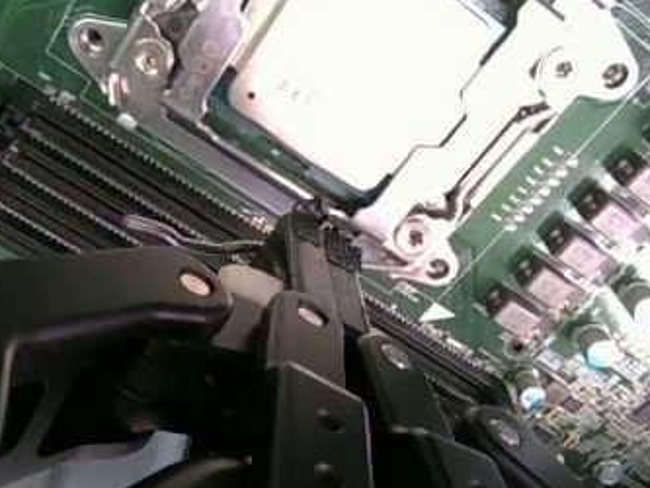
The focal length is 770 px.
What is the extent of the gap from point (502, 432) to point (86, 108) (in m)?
0.110

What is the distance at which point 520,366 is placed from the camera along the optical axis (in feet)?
0.669

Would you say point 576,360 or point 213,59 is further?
point 576,360

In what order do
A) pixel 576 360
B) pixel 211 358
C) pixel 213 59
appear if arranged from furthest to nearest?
pixel 576 360, pixel 213 59, pixel 211 358

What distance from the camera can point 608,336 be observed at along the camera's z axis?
19.3 cm

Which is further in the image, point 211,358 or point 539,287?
point 539,287

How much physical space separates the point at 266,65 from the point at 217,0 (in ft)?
0.051

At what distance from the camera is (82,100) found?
16.7 cm

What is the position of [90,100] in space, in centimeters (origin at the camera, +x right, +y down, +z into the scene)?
(-5.1, -3.1, 16.7)

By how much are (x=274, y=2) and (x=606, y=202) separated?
84 mm

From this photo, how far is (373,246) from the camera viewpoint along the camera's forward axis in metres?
0.184

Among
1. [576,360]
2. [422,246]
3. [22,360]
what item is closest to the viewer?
[22,360]

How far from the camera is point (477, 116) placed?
0.167 m

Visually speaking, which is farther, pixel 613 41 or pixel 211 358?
pixel 613 41

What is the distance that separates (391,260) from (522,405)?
0.053 m

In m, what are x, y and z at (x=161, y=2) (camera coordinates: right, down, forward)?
(-0.032, -0.047, 0.153)

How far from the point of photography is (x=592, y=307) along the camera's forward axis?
197 millimetres

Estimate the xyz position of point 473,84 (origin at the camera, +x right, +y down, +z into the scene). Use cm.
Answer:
(3.0, -3.2, 16.3)

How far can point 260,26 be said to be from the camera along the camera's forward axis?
6.12 inches

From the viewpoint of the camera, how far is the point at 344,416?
95mm

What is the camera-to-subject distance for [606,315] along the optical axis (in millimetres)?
197

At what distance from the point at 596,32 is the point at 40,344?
130mm

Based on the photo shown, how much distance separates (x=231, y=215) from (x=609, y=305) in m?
0.096
